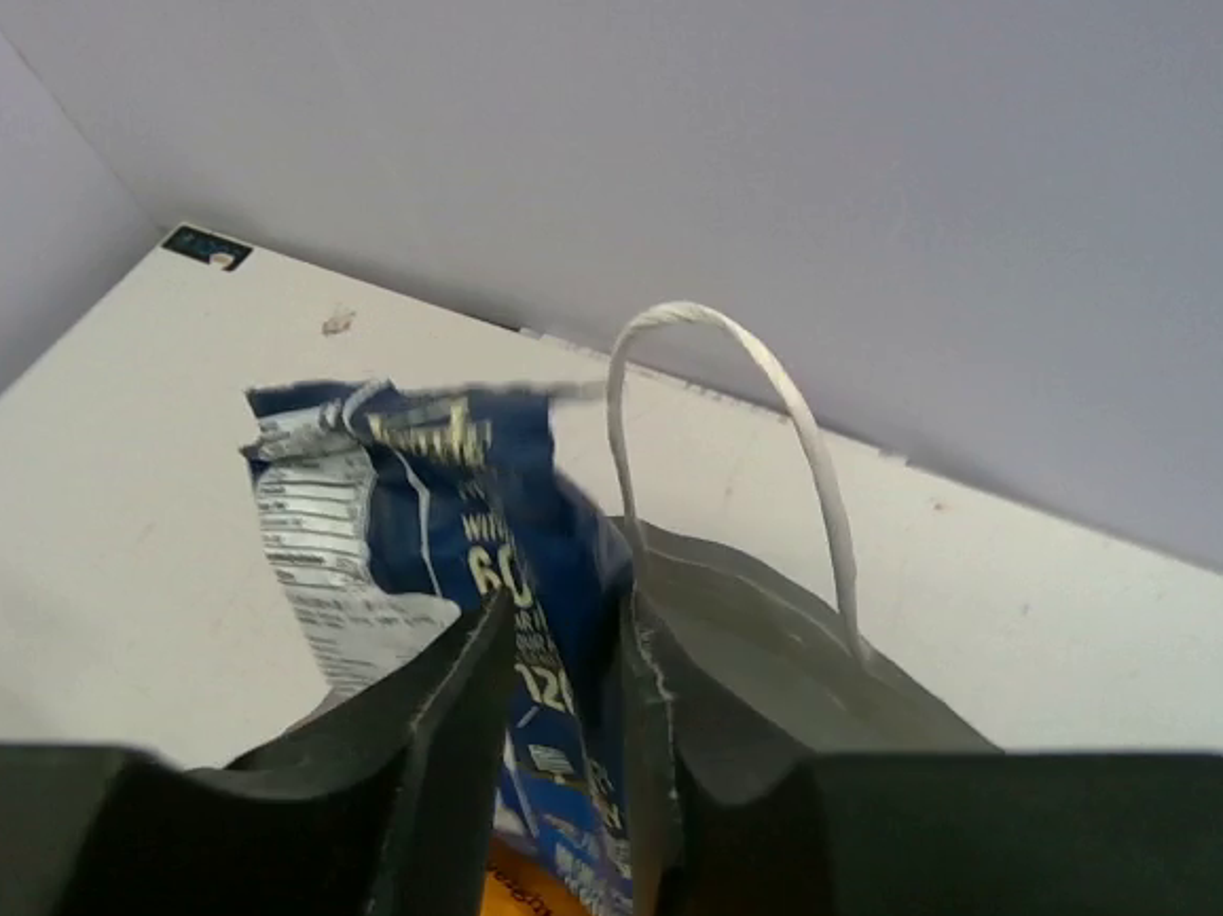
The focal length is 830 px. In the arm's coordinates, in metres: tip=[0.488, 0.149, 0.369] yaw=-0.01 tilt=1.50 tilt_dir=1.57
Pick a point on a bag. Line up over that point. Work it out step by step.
Bag: pixel (409, 506)
Going straight down, the gripper lands at: (564, 612)
Gap right in the picture: about -0.029 m
Gap up in the picture: about 0.021 m
Picture right, in the arm's axes = (cos(yaw), sin(yaw)) = (cos(-0.01), sin(-0.01)) = (1.000, -0.010)
Picture up, in the arm's axes = (-sin(yaw), cos(yaw)) = (0.010, 1.000)
Move = gap right * picture right + gap up * picture up = -0.029 * (1.000, -0.010) + 0.021 * (0.010, 1.000) = (-0.029, 0.021) m
Goal = tip + move = (0.488, 0.149) + (-0.029, 0.021) = (0.459, 0.170) m
Distance to move = sqrt((-0.029)^2 + 0.021^2) = 0.036 m
Lined up already (within 0.02 m)? 0.036 >= 0.02, so no
